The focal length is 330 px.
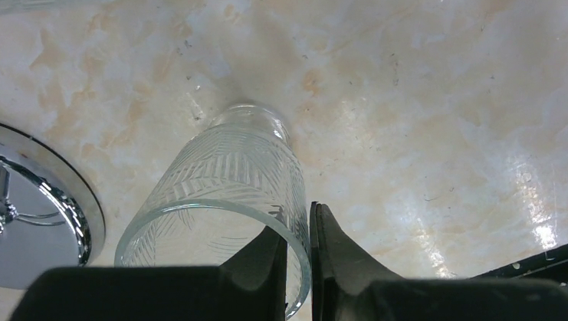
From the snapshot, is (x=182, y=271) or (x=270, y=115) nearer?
(x=182, y=271)

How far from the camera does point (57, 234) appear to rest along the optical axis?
250 mm

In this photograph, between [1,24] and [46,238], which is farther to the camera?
[46,238]

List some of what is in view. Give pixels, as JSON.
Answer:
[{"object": "wine glass rack", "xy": [57, 216]}]

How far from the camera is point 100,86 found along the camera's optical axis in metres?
0.210

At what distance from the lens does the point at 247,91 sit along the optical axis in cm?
20.3

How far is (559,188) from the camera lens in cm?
21.5

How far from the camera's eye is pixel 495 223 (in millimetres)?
234

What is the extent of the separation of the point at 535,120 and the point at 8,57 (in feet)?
1.050

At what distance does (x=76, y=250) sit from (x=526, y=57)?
33.1cm

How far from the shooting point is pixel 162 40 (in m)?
0.193

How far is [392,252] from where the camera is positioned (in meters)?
0.255

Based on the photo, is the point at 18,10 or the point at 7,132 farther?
the point at 7,132

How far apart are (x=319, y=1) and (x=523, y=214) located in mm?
205

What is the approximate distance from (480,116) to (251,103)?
141 millimetres

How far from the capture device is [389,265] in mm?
262

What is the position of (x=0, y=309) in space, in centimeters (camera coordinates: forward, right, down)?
(32.8, -27.1, 14.3)

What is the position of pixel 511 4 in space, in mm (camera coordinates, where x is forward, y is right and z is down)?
(167, 119, -82)
